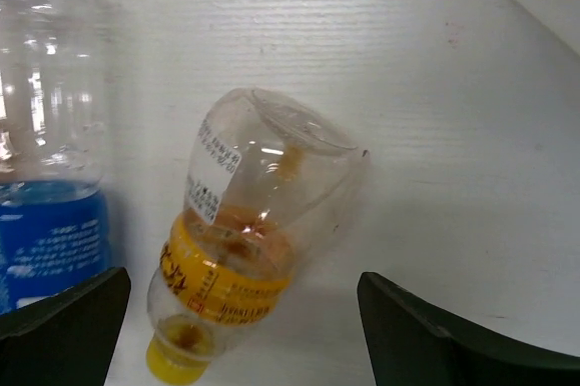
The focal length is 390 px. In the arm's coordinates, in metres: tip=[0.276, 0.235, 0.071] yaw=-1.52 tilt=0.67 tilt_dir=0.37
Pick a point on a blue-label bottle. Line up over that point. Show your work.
Blue-label bottle: pixel (24, 183)
Going straight down, the gripper lands at: (245, 279)
Gap right in the image ~ -0.116 m
Gap up in the image ~ 0.032 m
Image right, in the arm's axes = (cos(yaw), sin(yaw)) = (cos(-1.52), sin(-1.52)) = (0.051, -0.999)
Image up, in the arm's axes = (-sin(yaw), cos(yaw)) = (0.999, 0.051)
Move = gap right * image right + gap up * image up = -0.116 * (0.051, -0.999) + 0.032 * (0.999, 0.051) = (0.026, 0.118) m
New position = tip + move = (0.276, 0.235) + (0.026, 0.118) = (0.302, 0.353) m
Distance to move = sqrt(0.026**2 + 0.118**2) = 0.121 m
Lined up already (within 0.02 m)? 0.121 >= 0.02, so no
